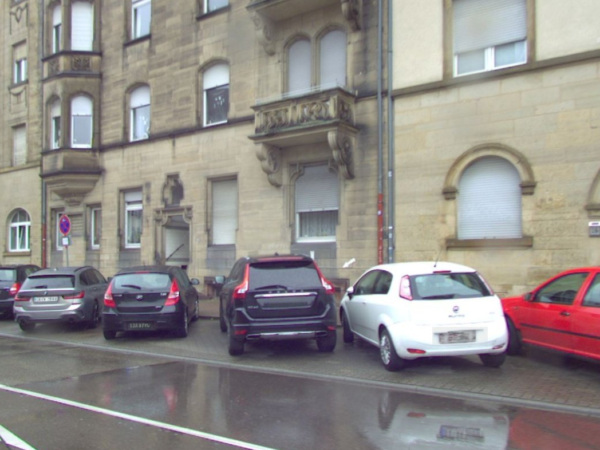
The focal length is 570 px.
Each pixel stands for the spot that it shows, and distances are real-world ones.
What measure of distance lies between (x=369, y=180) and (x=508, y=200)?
3.25 metres

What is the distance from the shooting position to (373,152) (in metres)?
15.2

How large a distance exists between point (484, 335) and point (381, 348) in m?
2.38

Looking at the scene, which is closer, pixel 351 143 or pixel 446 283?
pixel 446 283

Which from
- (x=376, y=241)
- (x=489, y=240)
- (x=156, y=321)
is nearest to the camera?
(x=156, y=321)

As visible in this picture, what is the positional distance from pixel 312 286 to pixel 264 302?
802 millimetres

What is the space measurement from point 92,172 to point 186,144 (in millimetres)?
4540

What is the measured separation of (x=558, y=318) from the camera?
27.7 feet

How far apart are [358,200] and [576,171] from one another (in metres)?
4.82

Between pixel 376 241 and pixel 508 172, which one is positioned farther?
pixel 376 241

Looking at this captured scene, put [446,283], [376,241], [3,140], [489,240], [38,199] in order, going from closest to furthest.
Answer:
[446,283]
[489,240]
[376,241]
[38,199]
[3,140]

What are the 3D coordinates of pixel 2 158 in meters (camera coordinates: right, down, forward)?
(-13.43, -2.95, 24.37)

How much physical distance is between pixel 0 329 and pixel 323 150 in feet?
31.2

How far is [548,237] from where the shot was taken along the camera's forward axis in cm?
1304

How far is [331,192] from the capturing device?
629 inches

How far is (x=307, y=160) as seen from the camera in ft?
53.0

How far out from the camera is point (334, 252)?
51.1 feet

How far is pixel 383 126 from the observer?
592 inches

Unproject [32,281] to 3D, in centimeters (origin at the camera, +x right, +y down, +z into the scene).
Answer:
(-603, 123, 1215)

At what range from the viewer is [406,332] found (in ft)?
26.2

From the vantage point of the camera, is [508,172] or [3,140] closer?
[508,172]

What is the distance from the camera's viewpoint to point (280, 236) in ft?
54.0

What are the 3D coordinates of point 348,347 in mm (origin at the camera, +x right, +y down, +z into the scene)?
(817, 2082, 10108)
